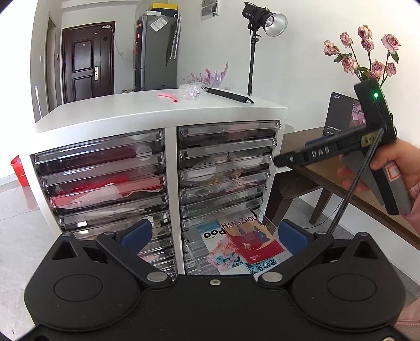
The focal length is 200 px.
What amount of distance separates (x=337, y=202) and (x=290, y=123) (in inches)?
26.21

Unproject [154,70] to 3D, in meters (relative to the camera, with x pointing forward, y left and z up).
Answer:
(2.381, 0.854, 1.428)

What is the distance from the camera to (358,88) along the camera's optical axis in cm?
16.1

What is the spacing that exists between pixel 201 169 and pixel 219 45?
185.0 centimetres

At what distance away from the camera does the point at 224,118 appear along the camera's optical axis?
0.349m

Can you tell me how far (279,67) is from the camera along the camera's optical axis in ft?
4.147

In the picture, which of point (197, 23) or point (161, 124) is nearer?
point (161, 124)

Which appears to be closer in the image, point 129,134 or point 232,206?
point 129,134

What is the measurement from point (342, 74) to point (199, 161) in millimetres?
1116

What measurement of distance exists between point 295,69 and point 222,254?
129.7cm

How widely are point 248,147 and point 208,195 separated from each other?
0.136 metres

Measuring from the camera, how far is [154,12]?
191.7 cm

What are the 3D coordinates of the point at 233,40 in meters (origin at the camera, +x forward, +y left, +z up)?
(1.533, -0.175, 1.240)

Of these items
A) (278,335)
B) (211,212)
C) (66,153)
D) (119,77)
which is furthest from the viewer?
(119,77)

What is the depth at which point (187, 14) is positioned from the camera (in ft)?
6.439

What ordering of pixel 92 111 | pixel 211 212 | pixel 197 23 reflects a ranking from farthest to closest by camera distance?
pixel 197 23 → pixel 211 212 → pixel 92 111

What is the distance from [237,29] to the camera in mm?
1449

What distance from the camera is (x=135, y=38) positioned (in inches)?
88.01

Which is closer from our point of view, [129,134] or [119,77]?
[129,134]

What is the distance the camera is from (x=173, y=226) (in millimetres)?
418

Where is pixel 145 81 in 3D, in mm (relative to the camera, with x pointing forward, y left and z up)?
(2387, 967, 1268)

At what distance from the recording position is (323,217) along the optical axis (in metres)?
1.234

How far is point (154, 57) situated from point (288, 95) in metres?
1.987
